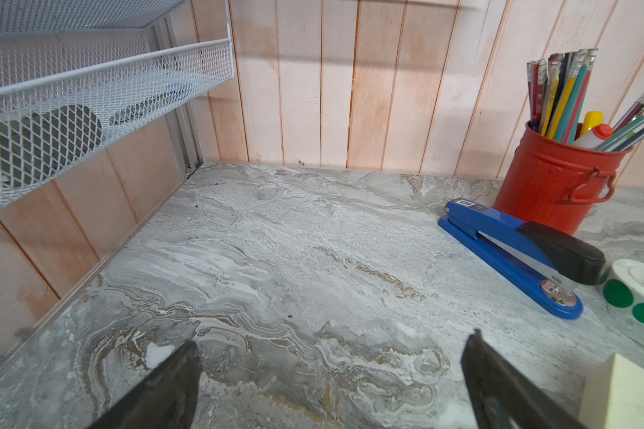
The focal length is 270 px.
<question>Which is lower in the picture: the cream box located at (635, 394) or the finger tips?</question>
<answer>The cream box located at (635, 394) is lower in the picture.</answer>
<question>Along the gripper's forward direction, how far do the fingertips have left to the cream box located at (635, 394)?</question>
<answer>The cream box located at (635, 394): 32 millimetres.</answer>
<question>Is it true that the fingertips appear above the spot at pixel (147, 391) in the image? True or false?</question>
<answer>True.</answer>
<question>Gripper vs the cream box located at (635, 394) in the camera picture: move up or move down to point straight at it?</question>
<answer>Down in the wrist-cam view.</answer>
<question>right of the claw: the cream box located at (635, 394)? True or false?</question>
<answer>True</answer>
